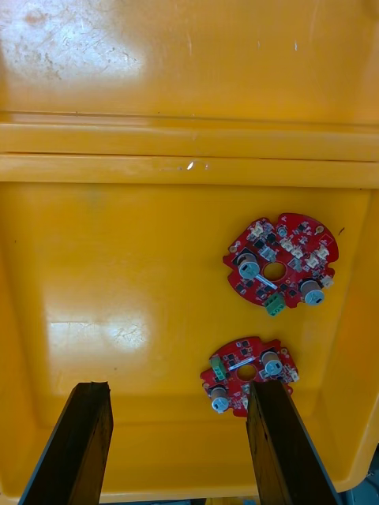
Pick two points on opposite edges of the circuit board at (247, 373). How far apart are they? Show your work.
True size: about 8.9 cm
Opposite edges: (208, 394), (288, 353)
Size in the image = sqrt((288 - 208)^2 + (394 - 353)^2) = 90 px
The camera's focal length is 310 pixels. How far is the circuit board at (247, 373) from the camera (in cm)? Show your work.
Distance from the camera = focal length * true size / size in the image = 310 * 8.9 / 90 = 30.7 cm
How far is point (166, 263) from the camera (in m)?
0.261
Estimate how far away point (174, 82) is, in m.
0.212
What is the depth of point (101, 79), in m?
0.209
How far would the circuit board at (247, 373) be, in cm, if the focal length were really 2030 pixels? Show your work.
Distance from the camera = focal length * true size / size in the image = 2030 * 8.9 / 90 = 200.7 cm
